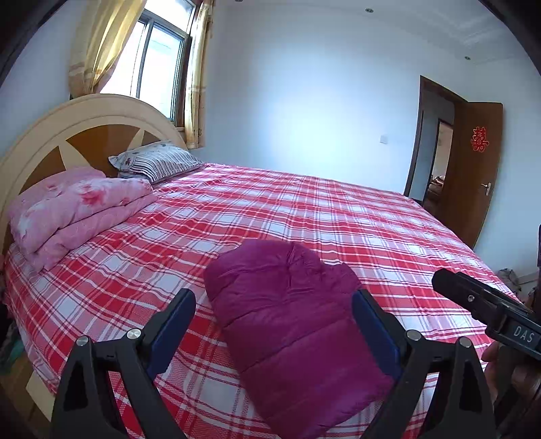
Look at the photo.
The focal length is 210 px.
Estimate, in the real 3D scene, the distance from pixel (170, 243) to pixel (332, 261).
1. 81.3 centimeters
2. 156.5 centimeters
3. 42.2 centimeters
3.

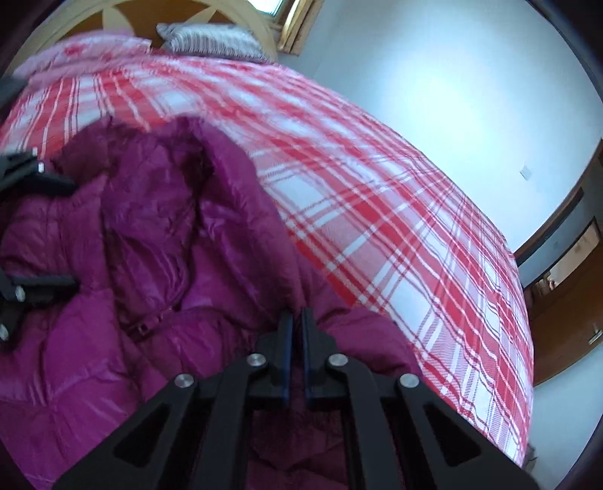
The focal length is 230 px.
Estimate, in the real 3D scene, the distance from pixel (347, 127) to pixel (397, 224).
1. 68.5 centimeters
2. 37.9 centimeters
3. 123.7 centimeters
2.

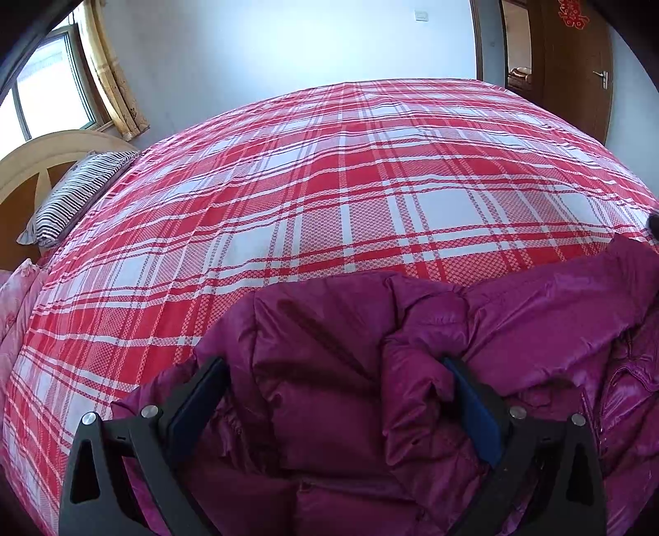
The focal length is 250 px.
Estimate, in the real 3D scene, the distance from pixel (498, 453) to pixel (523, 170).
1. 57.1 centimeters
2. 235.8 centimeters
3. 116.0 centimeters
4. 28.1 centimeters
4.

